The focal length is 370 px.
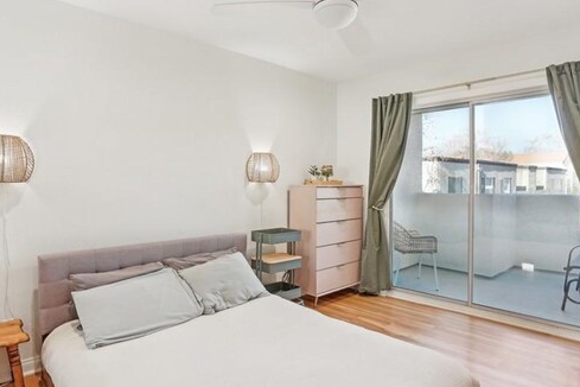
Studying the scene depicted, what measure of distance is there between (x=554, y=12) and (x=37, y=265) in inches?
167

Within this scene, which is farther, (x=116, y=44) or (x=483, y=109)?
(x=483, y=109)

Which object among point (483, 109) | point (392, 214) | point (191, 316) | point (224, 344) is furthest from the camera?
point (392, 214)

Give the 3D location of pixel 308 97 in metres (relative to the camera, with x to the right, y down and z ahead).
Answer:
(0.24, -1.17, 4.48)

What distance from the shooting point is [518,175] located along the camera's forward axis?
11.2 feet

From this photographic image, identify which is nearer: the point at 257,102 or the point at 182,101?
the point at 182,101

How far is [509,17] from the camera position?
2846mm

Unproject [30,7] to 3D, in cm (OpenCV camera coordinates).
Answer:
(-178, -128, 256)

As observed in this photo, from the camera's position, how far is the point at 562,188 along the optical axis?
10.4 feet

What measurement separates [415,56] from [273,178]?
6.41ft

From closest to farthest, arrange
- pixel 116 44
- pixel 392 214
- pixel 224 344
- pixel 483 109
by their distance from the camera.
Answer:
pixel 224 344, pixel 116 44, pixel 483 109, pixel 392 214

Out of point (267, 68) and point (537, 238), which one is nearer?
point (537, 238)

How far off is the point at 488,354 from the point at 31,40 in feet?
13.2

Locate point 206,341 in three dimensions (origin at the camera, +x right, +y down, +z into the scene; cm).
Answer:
(-47, 85, 213)

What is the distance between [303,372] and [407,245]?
9.46 feet

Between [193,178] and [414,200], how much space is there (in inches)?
97.3

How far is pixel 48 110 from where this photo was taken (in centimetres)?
264

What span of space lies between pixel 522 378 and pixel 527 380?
4 cm

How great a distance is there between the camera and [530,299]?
345 centimetres

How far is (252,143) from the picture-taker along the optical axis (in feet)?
12.8

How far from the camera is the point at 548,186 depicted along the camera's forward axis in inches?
128

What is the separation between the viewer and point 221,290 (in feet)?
8.97

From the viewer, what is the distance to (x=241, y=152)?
12.5ft
